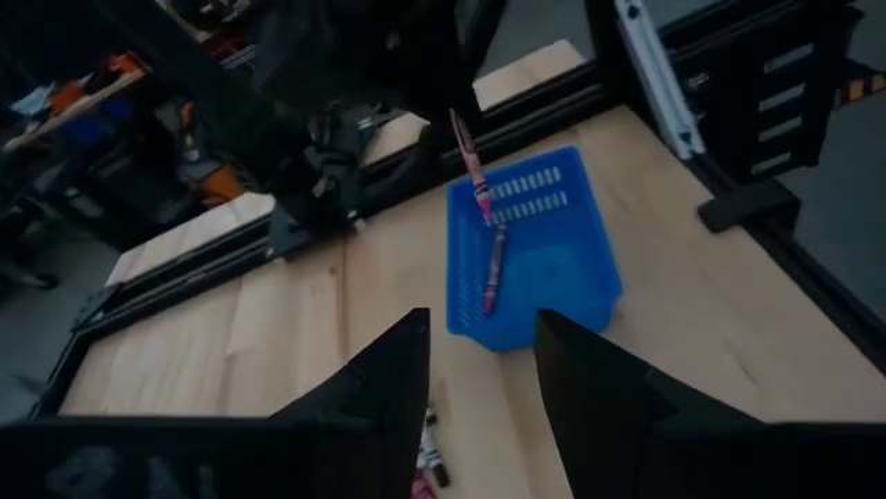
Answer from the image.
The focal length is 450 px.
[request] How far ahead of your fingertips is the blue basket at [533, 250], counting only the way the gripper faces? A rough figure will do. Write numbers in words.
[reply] ten inches
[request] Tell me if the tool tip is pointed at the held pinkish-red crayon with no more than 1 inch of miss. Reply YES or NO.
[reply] YES
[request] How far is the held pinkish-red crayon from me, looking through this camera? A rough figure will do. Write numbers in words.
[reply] twelve inches
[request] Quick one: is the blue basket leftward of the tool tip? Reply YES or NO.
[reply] NO
